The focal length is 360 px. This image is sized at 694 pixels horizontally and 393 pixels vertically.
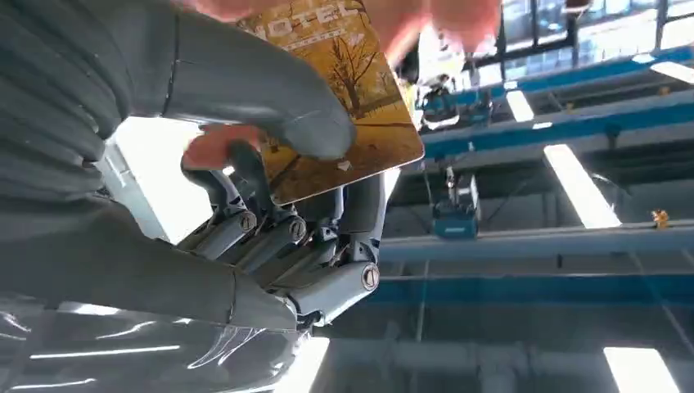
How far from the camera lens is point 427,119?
2071 mm

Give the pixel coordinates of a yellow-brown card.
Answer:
(352,106)

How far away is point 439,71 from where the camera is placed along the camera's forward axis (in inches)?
73.22

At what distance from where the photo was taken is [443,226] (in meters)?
2.231

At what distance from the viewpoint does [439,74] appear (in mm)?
1867

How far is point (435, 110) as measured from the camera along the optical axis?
2.076m
